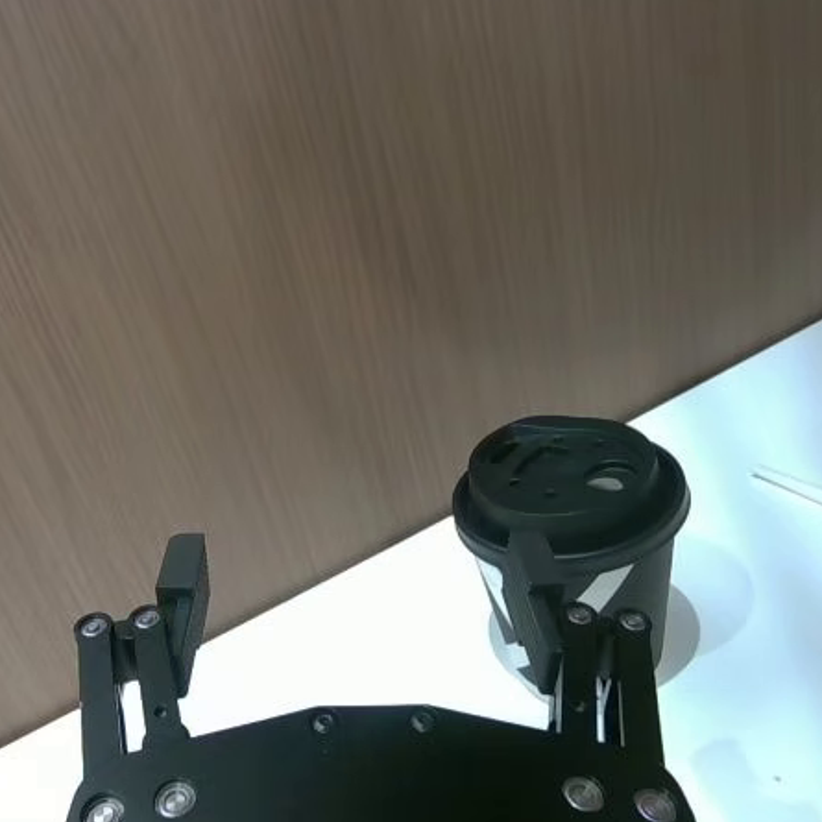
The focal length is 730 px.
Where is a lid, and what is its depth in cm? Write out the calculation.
Pixel: (584, 483)
Edge pixels: (458, 484), (688, 503)
Size in pixels = sqrt((688 - 458)^2 + (503 - 484)^2) = 231 px
Real size: about 8.7 cm
Distance from the camera = focal length * real size / size in pixels = 730 * 8.7 / 231 = 27.5 cm
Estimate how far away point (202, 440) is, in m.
0.379
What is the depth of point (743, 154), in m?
0.482
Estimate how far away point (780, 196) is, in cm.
51.0
